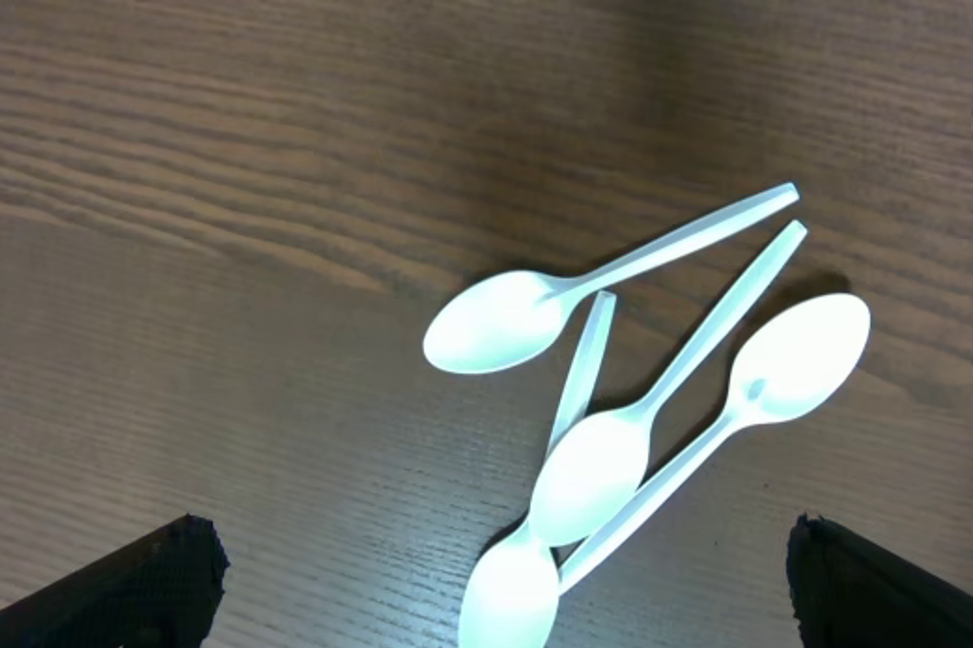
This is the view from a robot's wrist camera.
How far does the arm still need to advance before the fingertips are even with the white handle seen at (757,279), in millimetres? 166 millimetres
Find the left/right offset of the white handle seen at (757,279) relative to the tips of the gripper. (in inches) right by 4.3 inches
